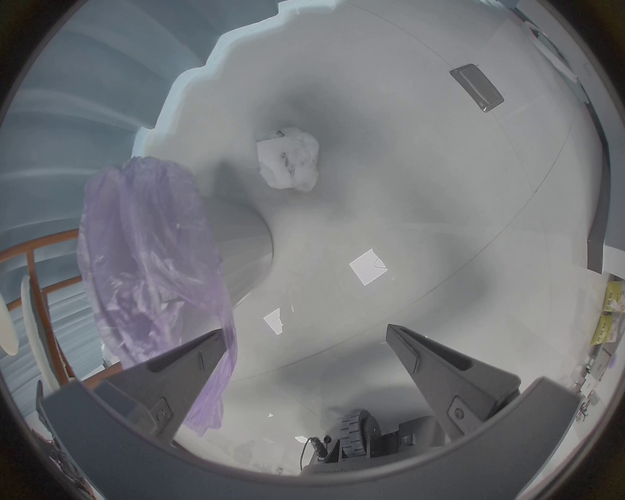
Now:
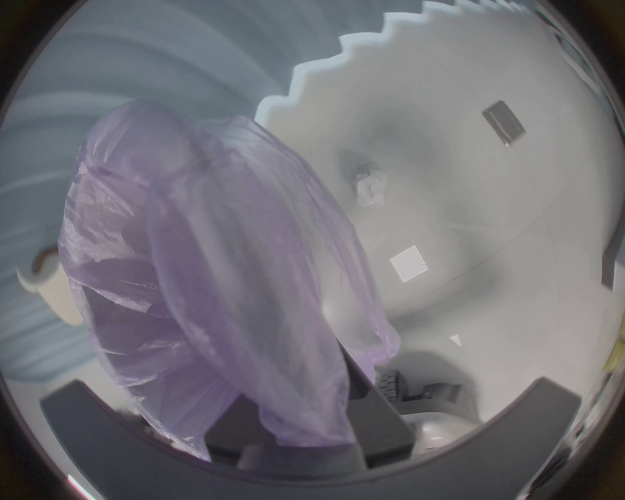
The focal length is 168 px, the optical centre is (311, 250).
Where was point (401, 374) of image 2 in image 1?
[370, 415]
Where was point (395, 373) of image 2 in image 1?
[360, 415]
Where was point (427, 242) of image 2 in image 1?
[387, 240]
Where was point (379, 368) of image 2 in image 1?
[337, 409]
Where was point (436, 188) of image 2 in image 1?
[395, 157]
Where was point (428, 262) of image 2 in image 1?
[391, 270]
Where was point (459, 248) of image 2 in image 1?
[436, 246]
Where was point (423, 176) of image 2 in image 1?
[375, 141]
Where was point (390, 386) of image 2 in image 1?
[353, 437]
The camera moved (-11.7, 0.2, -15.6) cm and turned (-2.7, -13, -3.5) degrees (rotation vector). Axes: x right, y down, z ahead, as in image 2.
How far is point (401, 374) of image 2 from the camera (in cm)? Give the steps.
Same point in image 1: (370, 415)
Lens distortion: too large to triangulate
Depth by eye ≈ 47.0 cm
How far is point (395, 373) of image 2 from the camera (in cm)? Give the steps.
Same point in image 1: (360, 415)
Lens distortion: too large to triangulate
Depth by eye ≈ 44.6 cm
